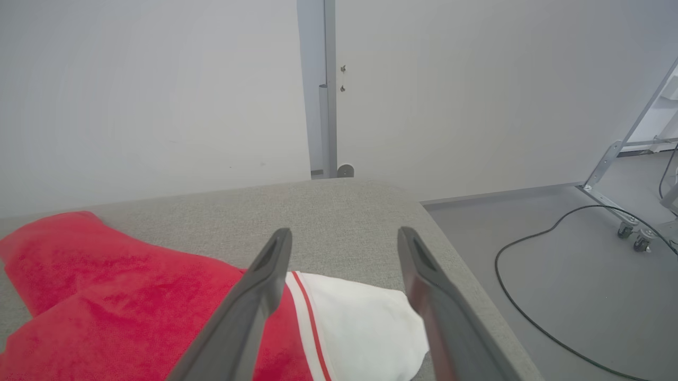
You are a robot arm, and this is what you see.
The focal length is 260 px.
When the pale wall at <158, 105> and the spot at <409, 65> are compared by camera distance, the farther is the spot at <409, 65>.
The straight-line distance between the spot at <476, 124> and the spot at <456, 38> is 26 centimetres.
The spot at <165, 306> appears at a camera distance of 22 centimetres.
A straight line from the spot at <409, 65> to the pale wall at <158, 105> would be 52 centimetres long.
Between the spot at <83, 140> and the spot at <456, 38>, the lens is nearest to the spot at <83, 140>.
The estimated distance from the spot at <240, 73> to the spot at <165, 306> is 41 centimetres.
